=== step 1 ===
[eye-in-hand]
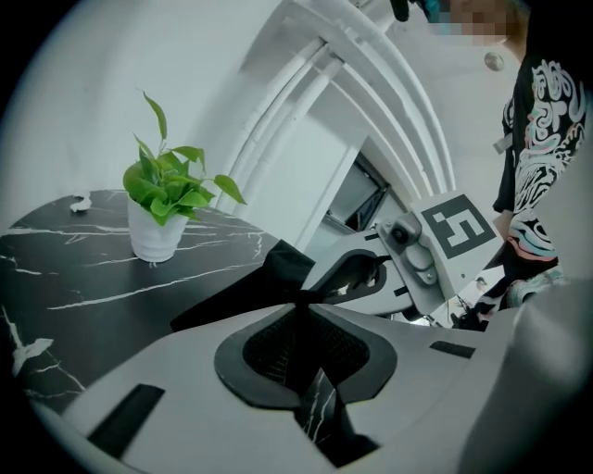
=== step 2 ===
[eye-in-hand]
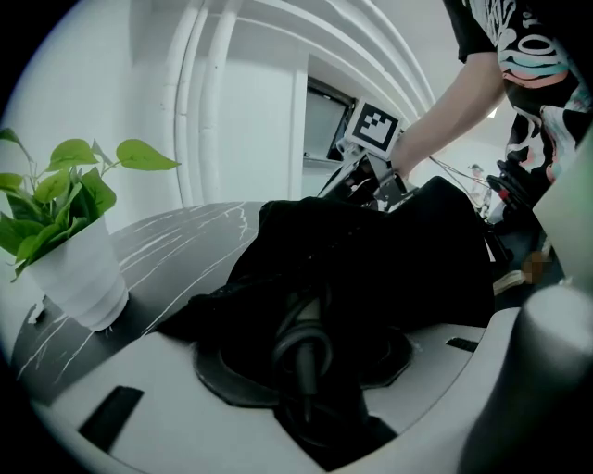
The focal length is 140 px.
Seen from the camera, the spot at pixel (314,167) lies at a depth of 144.4 centimeters.
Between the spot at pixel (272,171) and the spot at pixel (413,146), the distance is 88.7 centimeters.
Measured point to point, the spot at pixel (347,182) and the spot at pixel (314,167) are 142.0 centimeters apart.
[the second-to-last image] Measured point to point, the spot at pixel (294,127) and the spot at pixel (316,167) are 39.2 centimeters apart.
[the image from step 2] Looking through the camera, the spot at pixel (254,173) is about 82.7 centimeters away.
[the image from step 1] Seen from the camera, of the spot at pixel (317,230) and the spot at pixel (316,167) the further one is the spot at pixel (317,230).
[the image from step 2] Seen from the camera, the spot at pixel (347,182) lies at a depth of 19.8 centimeters.
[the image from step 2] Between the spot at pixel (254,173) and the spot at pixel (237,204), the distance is 48.7 centimeters.
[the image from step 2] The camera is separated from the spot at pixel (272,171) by 90.6 centimeters.
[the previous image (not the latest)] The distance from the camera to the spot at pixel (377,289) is 11.1 centimeters.
